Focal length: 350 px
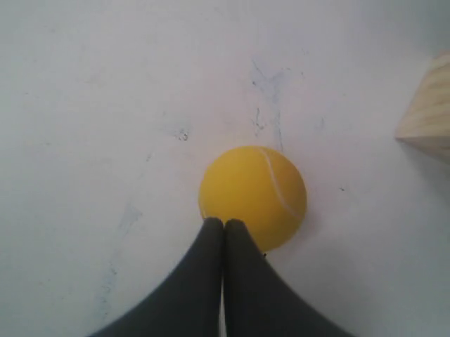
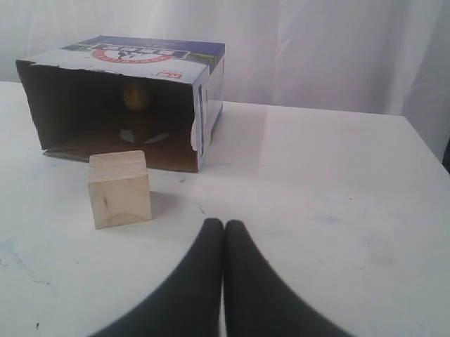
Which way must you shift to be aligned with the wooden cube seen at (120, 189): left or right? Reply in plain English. From what I can see, left.
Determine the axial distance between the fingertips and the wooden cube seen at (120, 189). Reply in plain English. 0.233 m from the fingertips.
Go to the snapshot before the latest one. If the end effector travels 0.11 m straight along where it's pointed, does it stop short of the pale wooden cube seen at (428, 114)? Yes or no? no
